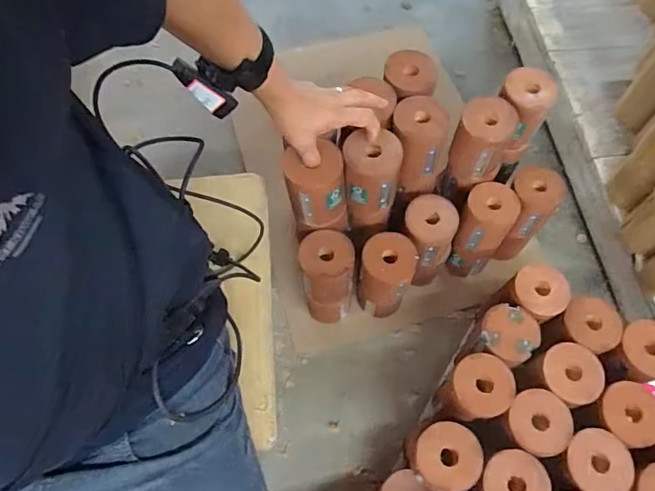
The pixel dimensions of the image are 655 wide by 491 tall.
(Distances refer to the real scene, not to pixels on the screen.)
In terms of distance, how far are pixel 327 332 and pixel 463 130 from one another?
1.325 feet

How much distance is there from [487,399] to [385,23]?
982mm

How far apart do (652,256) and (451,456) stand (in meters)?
0.468

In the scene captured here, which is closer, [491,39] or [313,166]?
[313,166]

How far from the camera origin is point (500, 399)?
0.592 m

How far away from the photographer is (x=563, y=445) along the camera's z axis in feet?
1.875

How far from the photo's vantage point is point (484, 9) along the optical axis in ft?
3.841

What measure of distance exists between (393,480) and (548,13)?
0.981 m

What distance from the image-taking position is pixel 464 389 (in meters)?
0.599

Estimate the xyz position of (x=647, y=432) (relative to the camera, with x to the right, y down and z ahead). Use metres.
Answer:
(0.397, 0.232, 0.570)

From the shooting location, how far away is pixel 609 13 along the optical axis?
3.310 ft

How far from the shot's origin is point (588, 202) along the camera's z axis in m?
0.897

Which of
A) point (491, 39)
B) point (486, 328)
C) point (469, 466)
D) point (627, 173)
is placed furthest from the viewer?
point (491, 39)

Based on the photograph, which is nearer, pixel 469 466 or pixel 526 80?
pixel 469 466

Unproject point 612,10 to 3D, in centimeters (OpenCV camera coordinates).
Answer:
(62.3, -51.4, 101.0)

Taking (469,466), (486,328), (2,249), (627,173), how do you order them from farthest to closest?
(627,173), (486,328), (469,466), (2,249)

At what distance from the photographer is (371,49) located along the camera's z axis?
1114 millimetres

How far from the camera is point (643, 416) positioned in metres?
0.579

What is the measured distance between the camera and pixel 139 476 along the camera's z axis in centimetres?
39.8

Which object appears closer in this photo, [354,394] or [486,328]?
[486,328]

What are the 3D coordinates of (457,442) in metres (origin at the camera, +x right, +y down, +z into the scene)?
(0.159, 0.241, 0.577)

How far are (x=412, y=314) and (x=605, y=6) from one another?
0.816 metres

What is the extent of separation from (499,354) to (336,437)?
0.300m
